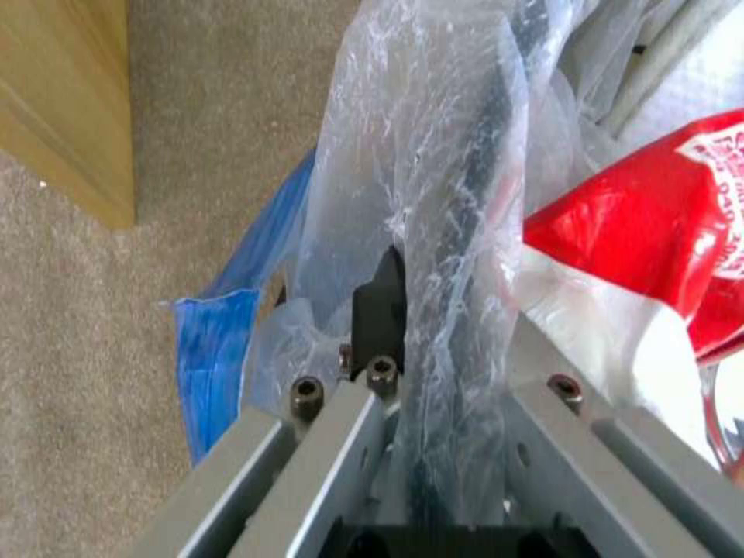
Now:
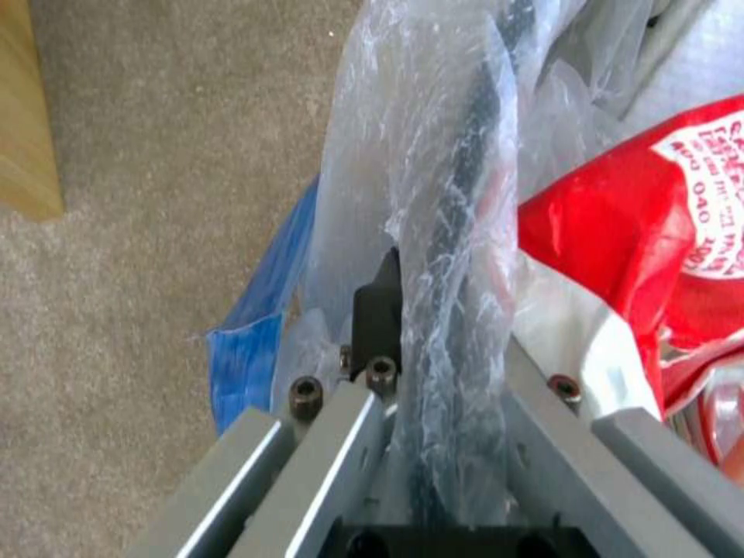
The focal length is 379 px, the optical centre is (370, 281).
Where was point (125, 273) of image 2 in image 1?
[186, 295]
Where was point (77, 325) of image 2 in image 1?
[136, 338]
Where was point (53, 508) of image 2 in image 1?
[94, 517]
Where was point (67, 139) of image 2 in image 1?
[146, 154]
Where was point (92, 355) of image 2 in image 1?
[146, 371]
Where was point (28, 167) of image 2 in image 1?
[111, 181]
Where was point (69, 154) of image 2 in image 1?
[146, 169]
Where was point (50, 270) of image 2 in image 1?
[116, 280]
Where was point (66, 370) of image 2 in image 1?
[120, 382]
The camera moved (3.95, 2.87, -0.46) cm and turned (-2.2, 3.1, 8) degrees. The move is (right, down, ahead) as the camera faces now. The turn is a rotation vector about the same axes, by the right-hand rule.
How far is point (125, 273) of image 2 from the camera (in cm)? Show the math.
Match in image 1: (186, 295)
Lens distortion: small
Corrected for the turn = (186, 295) rotated by (2.2, -3.1, -8) degrees = (163, 308)
Parallax in x = 163 - 125 = 38 px
Pixels from centre = 163 - 370 = -207 px
Depth = (focal length × move right - pixels from centre × move ahead) / parallax = (379 × 3.95 - (-207) × (-0.46)) / 38 = (1497.05 - 95.22) / 38 = 1401.83 / 38 = 36.9 cm
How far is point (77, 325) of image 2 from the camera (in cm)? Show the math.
Match in image 1: (136, 338)
Lens distortion: small, but non-square pixels can throw off triangulation
Estimated depth ≈ 35.1 cm
